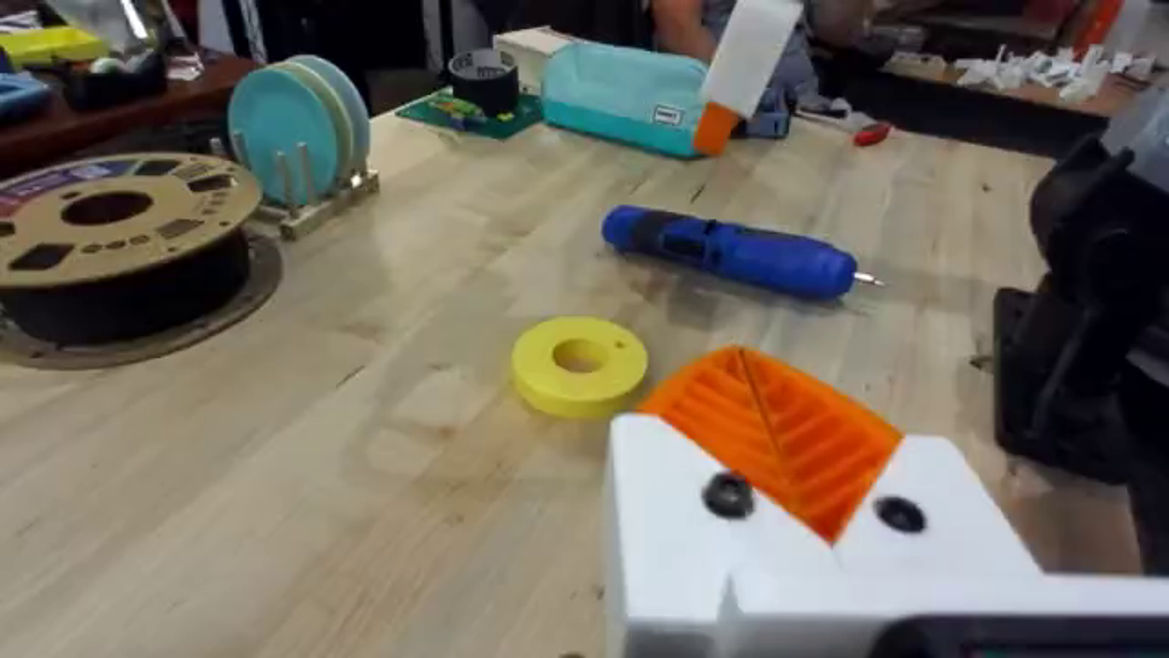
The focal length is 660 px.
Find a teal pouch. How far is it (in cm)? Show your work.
Pixel: (618, 92)
Edge pixels: (617, 140), (631, 49)
Size in the image = sqrt((631 - 617)^2 + (140 - 49)^2) = 92 px
Real size ≈ 10.2 cm
Depth = focal length * real size / size in the image = 660 * 10.2 / 92 = 73.2 cm
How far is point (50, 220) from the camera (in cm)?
44.5
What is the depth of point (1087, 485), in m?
0.385
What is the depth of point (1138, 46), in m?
1.432
